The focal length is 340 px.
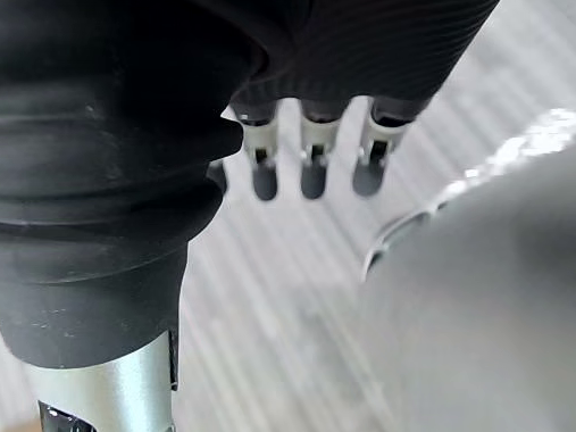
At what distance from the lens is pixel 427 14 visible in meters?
0.071

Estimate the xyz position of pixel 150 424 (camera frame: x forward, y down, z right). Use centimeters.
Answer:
(8.8, 5.6, -3.7)

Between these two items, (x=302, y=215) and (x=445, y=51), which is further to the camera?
(x=302, y=215)

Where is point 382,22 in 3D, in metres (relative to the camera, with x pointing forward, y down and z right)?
(0.071, -0.038, 0.019)

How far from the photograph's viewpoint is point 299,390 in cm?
63.4

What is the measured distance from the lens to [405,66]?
8.7 centimetres

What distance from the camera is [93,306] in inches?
2.58

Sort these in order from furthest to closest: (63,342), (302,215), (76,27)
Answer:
(302,215) > (63,342) > (76,27)

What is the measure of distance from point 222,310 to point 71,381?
0.650m

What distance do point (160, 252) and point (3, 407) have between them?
3.582ft

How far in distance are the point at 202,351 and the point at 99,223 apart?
2.365 ft

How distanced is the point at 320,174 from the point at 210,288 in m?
0.585

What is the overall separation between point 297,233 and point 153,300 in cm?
58.2

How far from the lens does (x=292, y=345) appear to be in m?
0.641

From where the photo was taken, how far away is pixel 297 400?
0.635 meters

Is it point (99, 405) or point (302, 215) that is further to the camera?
point (302, 215)

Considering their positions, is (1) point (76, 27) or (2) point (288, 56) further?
(2) point (288, 56)

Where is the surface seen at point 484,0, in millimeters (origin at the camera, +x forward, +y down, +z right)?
(70, -41, 38)

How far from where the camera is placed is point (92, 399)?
76 mm

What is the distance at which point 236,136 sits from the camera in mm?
76

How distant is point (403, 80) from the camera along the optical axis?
94 millimetres

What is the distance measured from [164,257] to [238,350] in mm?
666

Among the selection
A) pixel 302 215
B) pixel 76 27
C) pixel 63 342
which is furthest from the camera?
pixel 302 215
